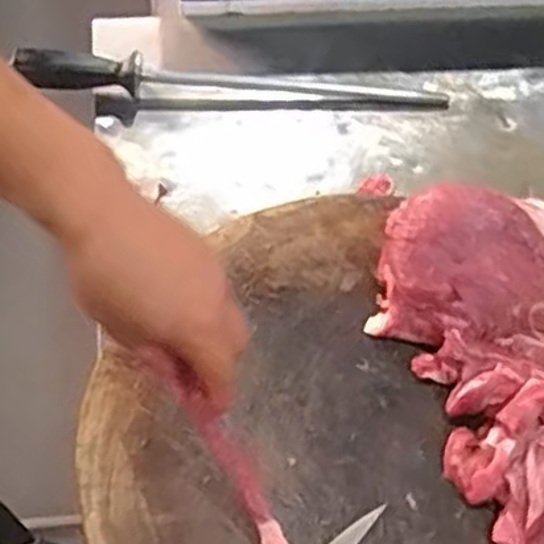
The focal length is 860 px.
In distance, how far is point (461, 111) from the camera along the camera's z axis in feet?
2.57

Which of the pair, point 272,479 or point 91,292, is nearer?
point 91,292

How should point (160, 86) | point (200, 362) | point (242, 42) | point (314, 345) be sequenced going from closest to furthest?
point (200, 362) → point (314, 345) → point (160, 86) → point (242, 42)

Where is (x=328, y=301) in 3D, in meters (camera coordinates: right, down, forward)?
(0.037, 0.020, 0.578)

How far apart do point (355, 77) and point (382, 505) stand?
1.421ft

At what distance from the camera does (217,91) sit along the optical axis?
2.577 ft

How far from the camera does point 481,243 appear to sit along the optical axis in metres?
0.54

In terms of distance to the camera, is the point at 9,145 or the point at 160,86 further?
the point at 160,86

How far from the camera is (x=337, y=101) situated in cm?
78.4

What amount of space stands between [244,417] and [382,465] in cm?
8.7

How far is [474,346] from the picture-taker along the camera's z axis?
1.751 ft

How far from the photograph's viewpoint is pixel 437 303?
1.757ft

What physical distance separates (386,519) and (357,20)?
0.54 m

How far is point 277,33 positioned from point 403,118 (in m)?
0.16

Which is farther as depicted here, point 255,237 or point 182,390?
point 255,237

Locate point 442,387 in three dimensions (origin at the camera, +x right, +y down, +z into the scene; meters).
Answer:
(0.106, 0.072, 0.536)

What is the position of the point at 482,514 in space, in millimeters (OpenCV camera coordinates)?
(120, 138, 488)

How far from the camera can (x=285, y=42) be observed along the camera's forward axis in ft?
2.82

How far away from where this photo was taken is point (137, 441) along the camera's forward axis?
0.51 m

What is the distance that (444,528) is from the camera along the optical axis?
1.591 ft

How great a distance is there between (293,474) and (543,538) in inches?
5.60

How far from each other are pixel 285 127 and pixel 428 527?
40.6 centimetres

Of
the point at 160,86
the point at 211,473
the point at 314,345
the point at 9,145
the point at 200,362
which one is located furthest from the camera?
the point at 160,86
